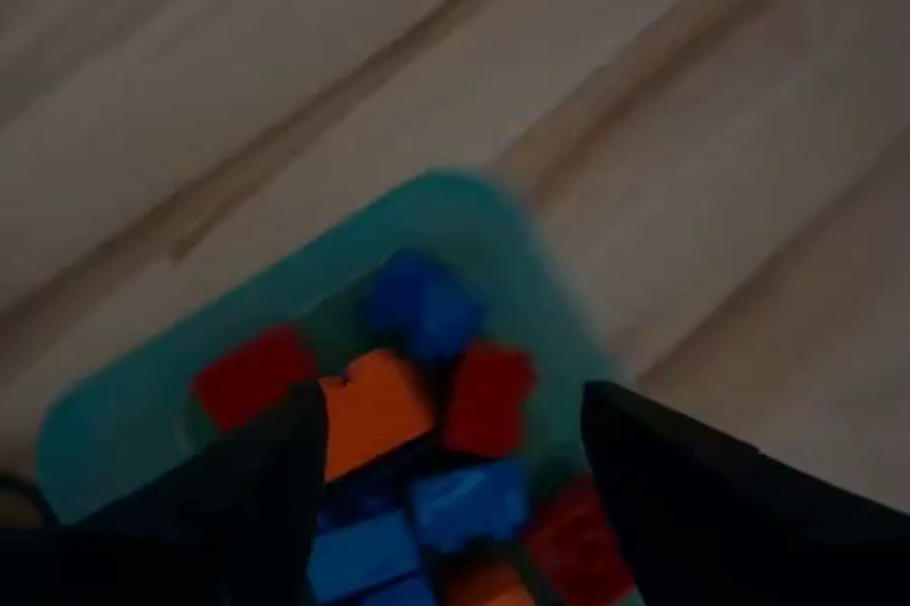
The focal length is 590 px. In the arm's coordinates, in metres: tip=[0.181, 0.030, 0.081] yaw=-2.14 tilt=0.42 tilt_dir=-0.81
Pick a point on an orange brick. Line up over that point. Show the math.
Orange brick: pixel (378, 404)
Where the gripper would land: (427, 388)
Gap right in the image: about -0.014 m
Gap up in the image: about -0.003 m
Image right, in the arm's axes = (cos(yaw), sin(yaw)) = (cos(-2.14), sin(-2.14)) = (-0.539, -0.842)
Image up, in the arm's axes = (-sin(yaw), cos(yaw)) = (0.842, -0.539)
Move = gap right * image right + gap up * image up = -0.014 * (-0.539, -0.842) + (-0.003) * (0.842, -0.539) = (0.005, 0.013) m
New position = tip + move = (0.181, 0.030) + (0.005, 0.013) = (0.186, 0.043) m
Distance to move = sqrt(0.005^2 + 0.013^2) = 0.014 m
Lined up before moving (within 0.02 m)? 0.014 < 0.02, so yes
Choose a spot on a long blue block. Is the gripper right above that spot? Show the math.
Long blue block: pixel (365, 554)
Where the gripper would land: (427, 388)
Gap right in the image: about -0.016 m
Gap up in the image: about -0.049 m
Image right, in the arm's axes = (cos(yaw), sin(yaw)) = (cos(-2.14), sin(-2.14)) = (-0.539, -0.842)
Image up, in the arm's axes = (-sin(yaw), cos(yaw)) = (0.842, -0.539)
Move = gap right * image right + gap up * image up = -0.016 * (-0.539, -0.842) + (-0.049) * (0.842, -0.539) = (-0.033, 0.040) m
New position = tip + move = (0.181, 0.030) + (-0.033, 0.040) = (0.148, 0.070) m
Distance to move = sqrt((-0.033)^2 + 0.040^2) = 0.052 m
Lined up (within 0.02 m)? 0.052 >= 0.02, so no
